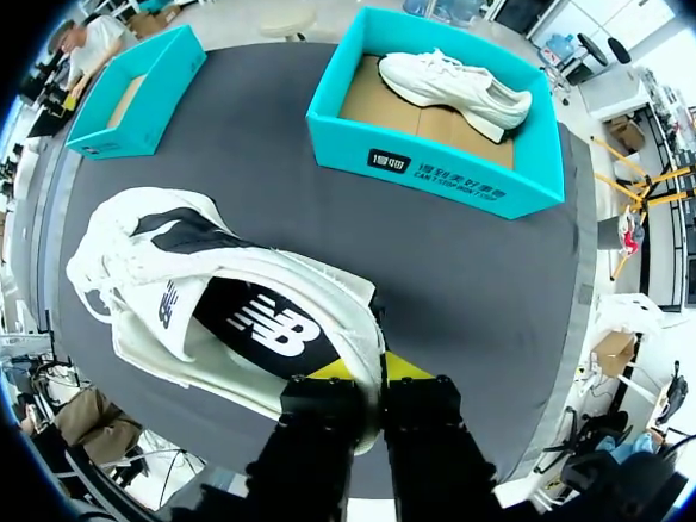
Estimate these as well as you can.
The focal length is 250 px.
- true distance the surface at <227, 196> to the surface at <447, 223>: 38.2 centimetres
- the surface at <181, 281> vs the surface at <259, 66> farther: the surface at <259, 66>
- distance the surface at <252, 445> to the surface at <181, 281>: 44.9 centimetres
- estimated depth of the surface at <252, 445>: 37.2 centimetres
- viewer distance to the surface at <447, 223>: 39.1 centimetres
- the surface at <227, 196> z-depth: 39.3 centimetres
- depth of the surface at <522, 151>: 36.2 centimetres
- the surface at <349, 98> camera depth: 39.7 centimetres
